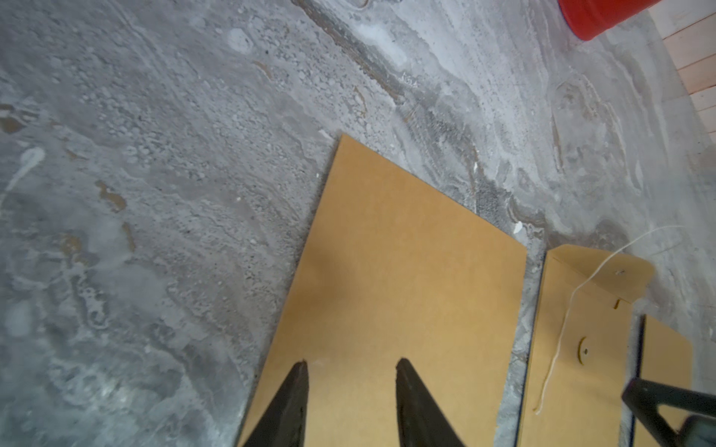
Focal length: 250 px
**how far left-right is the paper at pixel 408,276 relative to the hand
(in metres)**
It's 0.03 m right.

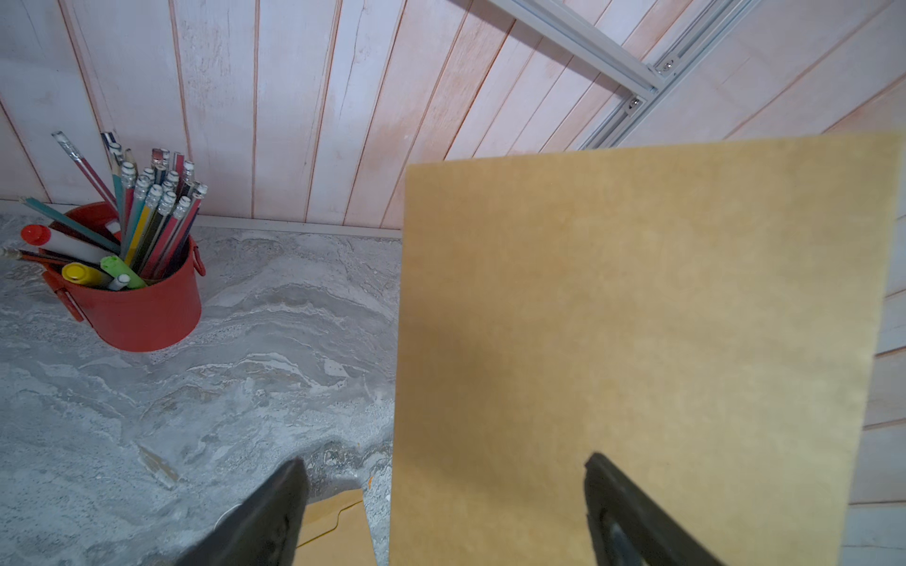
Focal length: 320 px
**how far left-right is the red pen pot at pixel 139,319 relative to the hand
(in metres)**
It's 0.28 m left.

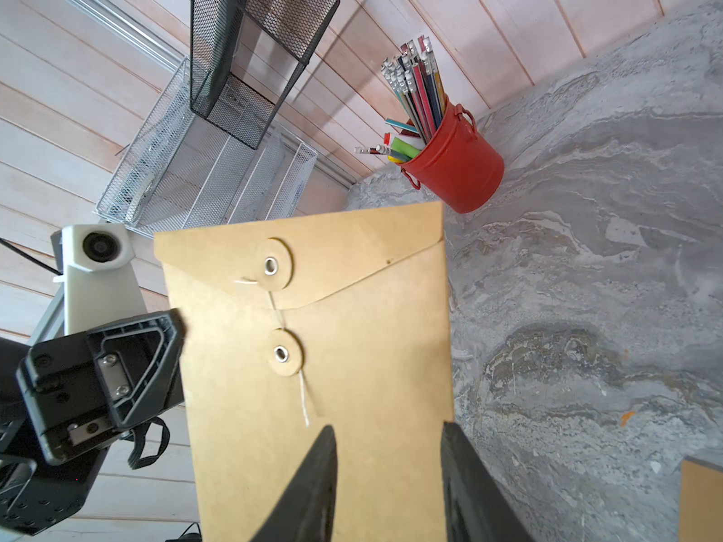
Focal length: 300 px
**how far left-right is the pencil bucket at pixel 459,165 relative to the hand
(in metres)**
It's 0.08 m right.

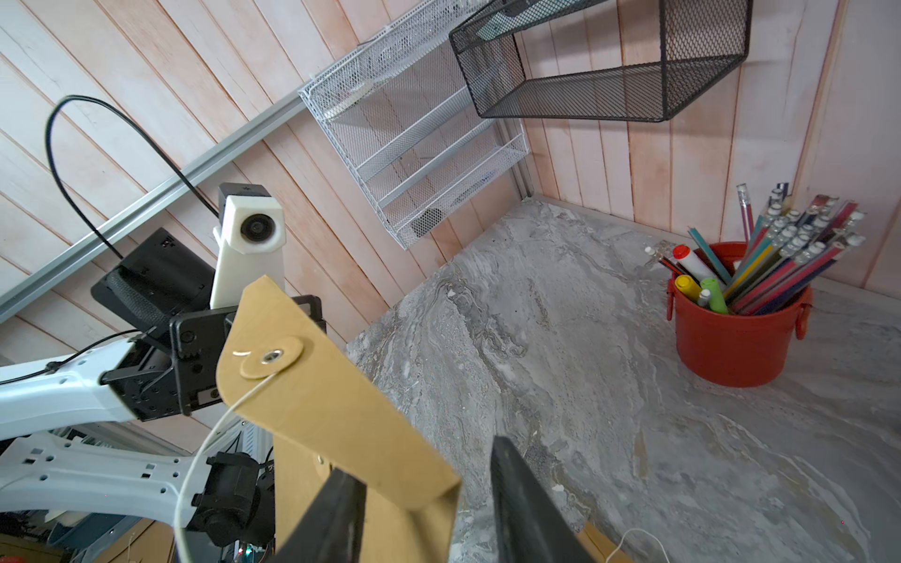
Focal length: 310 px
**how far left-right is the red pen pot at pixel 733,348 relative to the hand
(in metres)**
It's 0.29 m right.

